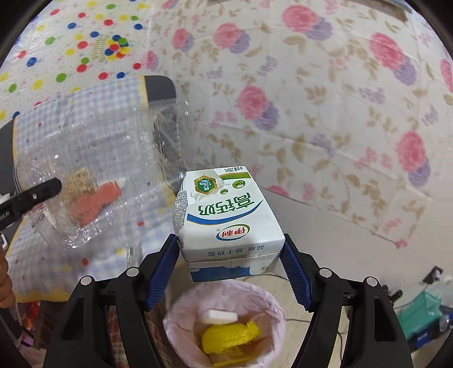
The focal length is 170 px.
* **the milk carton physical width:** 2.8 inches
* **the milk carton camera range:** 4.9 inches
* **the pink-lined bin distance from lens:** 17.2 inches
